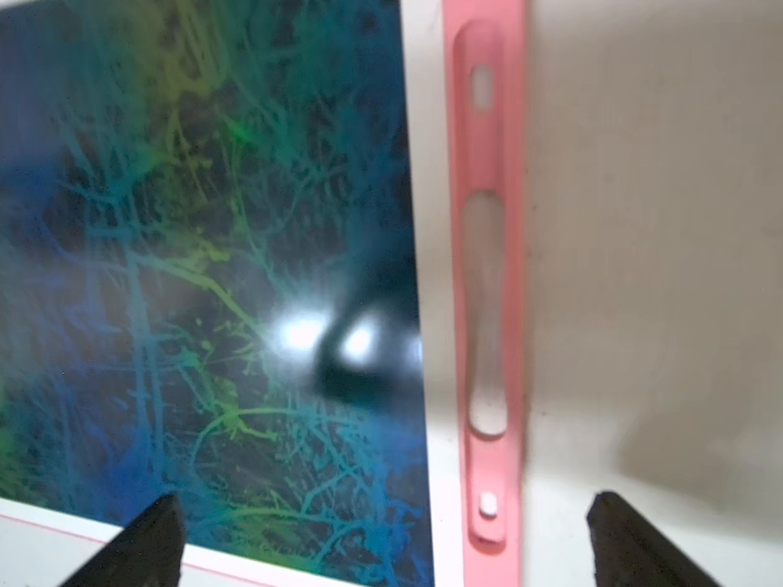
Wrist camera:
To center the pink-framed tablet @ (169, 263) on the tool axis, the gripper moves 61 millimetres to the left and 36 millimetres up.
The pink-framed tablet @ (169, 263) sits 86 millimetres from the gripper's fingertips.
